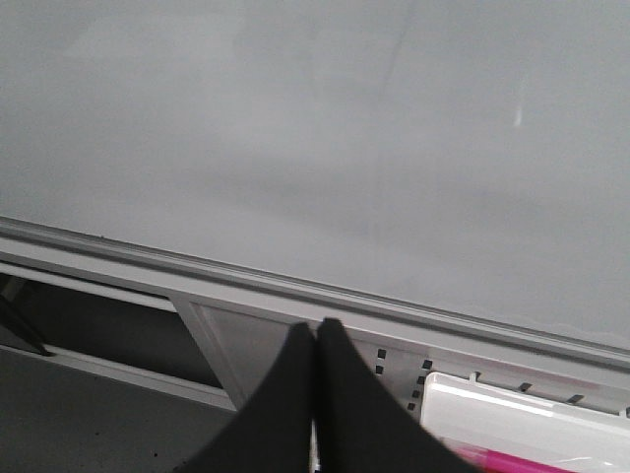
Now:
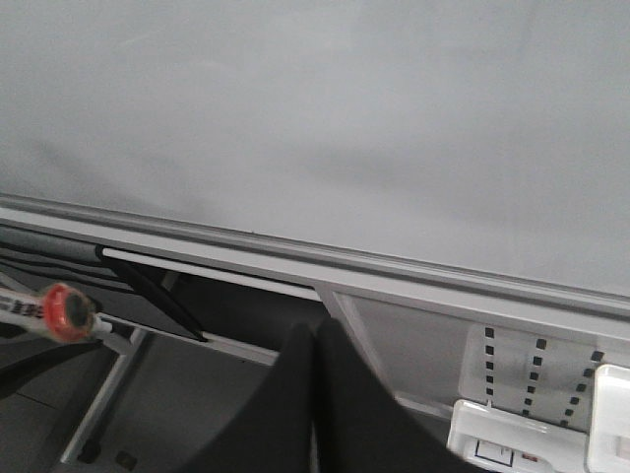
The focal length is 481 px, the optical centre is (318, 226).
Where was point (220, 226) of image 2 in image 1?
[67, 228]
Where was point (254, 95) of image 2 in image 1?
[108, 94]
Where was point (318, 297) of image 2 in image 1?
[174, 307]
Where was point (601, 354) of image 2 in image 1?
[430, 362]
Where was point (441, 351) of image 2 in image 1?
hidden
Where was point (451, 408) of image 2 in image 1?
hidden
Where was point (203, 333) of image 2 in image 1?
[47, 347]
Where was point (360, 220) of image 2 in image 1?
[219, 231]
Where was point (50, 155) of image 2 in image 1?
out of view
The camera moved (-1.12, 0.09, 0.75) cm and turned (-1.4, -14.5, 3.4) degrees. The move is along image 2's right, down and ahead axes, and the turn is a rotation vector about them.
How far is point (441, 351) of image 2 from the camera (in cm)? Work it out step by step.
Match in image 1: hidden, so can't triangulate
Depth ≈ 48.3 cm
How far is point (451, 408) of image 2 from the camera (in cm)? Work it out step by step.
Match in image 1: hidden, so can't triangulate
Depth ≈ 64.7 cm
